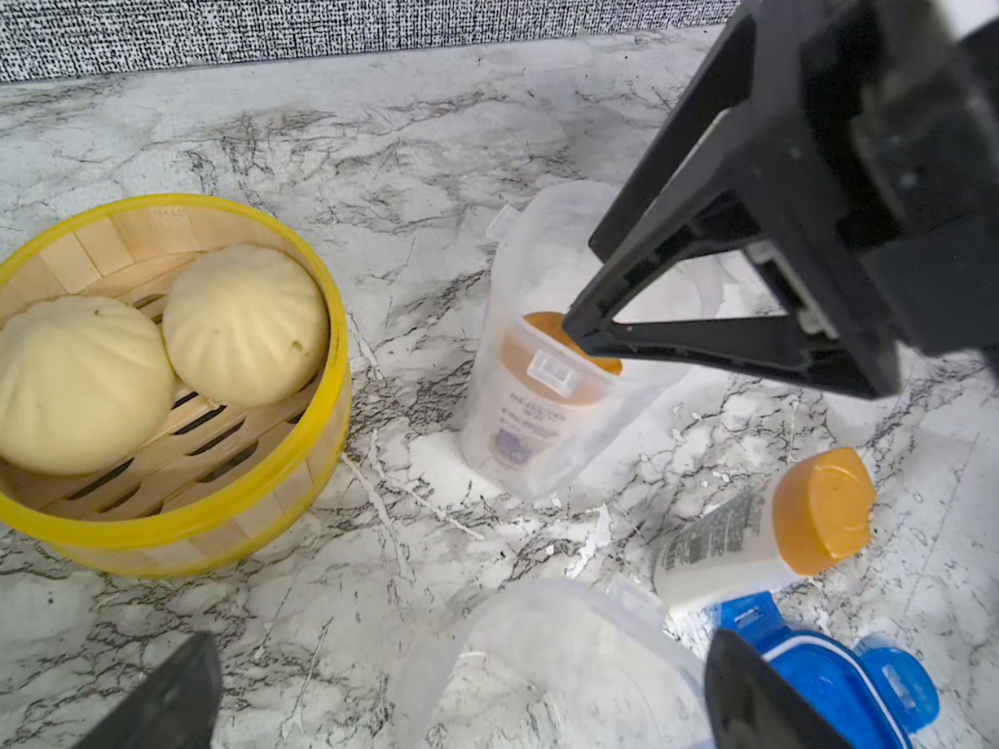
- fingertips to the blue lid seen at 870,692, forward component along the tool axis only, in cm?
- 9.5 centimeters.
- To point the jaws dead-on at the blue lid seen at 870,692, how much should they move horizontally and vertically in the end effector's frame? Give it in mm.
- Right: 193 millimeters, down: 159 millimeters.
